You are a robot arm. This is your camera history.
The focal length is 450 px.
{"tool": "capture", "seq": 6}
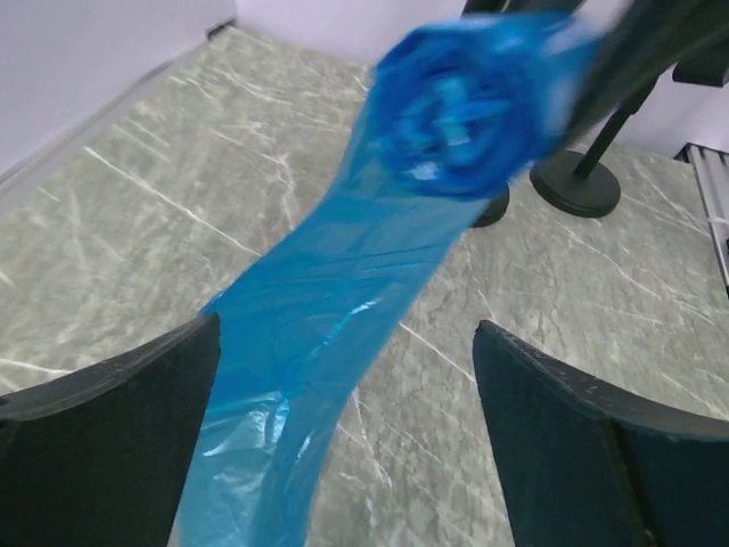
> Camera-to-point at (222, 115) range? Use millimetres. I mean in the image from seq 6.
537 mm.
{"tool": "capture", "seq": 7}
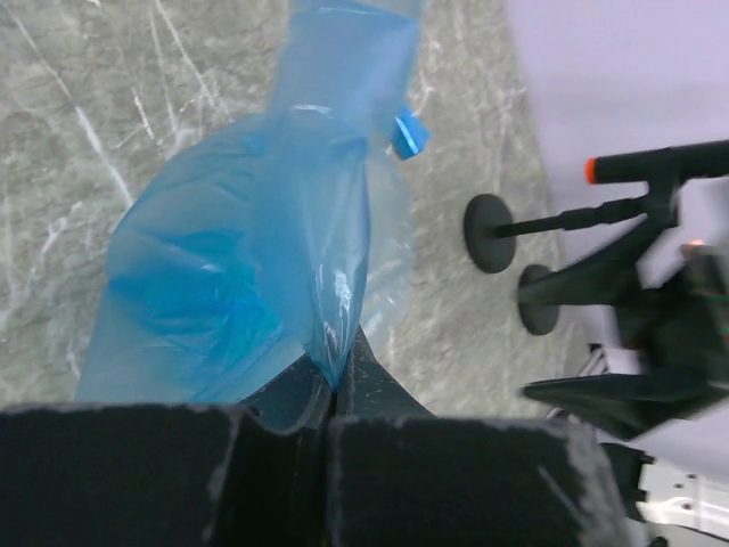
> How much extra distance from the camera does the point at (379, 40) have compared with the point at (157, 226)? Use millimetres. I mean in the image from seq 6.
234 mm.
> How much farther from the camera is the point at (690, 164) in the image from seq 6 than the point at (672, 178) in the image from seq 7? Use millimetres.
174 mm.
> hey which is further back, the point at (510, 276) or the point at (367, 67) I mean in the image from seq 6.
The point at (367, 67).
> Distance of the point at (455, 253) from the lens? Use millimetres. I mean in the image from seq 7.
568 mm.
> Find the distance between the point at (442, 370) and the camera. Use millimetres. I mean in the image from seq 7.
538 mm.
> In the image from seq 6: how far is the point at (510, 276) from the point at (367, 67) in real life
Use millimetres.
396 mm.
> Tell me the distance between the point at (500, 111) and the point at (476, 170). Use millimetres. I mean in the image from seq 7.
123 mm.
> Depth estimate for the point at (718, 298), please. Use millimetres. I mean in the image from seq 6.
470 mm.
